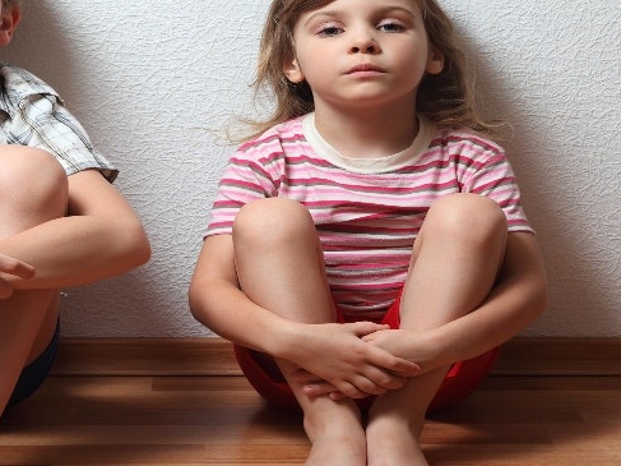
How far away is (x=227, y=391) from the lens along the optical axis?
148 centimetres

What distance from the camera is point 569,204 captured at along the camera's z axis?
151 centimetres

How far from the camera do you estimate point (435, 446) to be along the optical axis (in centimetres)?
129

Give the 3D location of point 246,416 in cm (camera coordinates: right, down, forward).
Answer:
(-7, 19, 138)

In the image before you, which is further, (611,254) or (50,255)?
(611,254)

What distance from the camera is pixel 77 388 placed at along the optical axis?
1.49 meters

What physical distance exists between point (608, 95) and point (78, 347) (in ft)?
2.25

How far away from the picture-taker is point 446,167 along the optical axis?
54.8 inches

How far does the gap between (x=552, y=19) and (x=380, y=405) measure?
513 mm

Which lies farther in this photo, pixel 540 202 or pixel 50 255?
pixel 540 202

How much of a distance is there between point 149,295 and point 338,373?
39 centimetres

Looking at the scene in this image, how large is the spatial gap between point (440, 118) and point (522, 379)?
34 cm

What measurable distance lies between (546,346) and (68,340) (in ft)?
1.86

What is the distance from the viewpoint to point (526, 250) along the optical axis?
1.34 meters

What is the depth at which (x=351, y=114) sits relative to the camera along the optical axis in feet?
4.53

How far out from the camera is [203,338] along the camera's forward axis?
1540 mm

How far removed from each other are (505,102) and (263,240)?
39 cm

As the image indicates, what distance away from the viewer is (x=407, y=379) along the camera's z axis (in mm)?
1227

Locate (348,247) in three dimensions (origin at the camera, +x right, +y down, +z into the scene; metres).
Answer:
(0.04, 0.01, 1.39)

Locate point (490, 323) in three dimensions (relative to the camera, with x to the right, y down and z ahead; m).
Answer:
(0.17, 0.09, 1.24)

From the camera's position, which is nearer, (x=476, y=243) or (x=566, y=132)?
(x=476, y=243)
